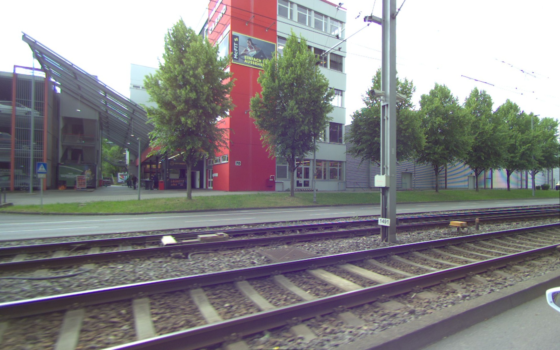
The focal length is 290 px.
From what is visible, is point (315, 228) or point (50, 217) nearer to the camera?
point (315, 228)

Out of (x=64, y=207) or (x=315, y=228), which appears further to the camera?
(x=64, y=207)

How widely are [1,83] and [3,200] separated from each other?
19660mm

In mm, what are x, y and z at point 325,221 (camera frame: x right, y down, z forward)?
(1422, 1393, 9376)

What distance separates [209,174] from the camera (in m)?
34.0

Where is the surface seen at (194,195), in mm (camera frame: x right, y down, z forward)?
(-6179, 1259, 20374)

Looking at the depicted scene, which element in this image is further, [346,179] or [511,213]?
[346,179]

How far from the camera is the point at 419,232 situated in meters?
8.21

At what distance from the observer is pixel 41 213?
14.7 m

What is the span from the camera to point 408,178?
4296cm

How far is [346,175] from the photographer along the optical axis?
3654 cm

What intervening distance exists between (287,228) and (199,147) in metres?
11.4

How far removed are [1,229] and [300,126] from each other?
665 inches

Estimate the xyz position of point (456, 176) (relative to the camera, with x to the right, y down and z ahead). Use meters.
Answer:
(29.77, -0.04, 49.17)

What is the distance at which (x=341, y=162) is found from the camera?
36.2 meters

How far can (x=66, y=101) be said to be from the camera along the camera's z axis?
34597 mm

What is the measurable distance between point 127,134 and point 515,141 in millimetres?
57368

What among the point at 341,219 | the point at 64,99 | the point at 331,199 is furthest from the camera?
the point at 64,99

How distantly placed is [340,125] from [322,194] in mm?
13579

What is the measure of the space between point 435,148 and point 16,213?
35.1 meters

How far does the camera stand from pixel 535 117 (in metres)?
47.7

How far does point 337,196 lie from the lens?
25.7 metres

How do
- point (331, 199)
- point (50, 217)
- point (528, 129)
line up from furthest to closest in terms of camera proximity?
1. point (528, 129)
2. point (331, 199)
3. point (50, 217)
